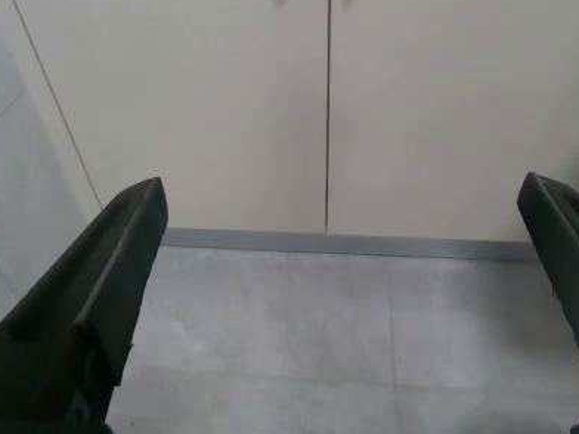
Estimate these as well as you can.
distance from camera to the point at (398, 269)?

Looks like 94.1 cm.

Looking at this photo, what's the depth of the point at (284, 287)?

Estimated at 92.4 cm.

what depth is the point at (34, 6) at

The camera is 62.0 cm from the point at (34, 6).

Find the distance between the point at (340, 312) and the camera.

88.0 cm, roughly.

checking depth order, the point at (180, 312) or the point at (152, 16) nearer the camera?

The point at (152, 16), by the look of it.

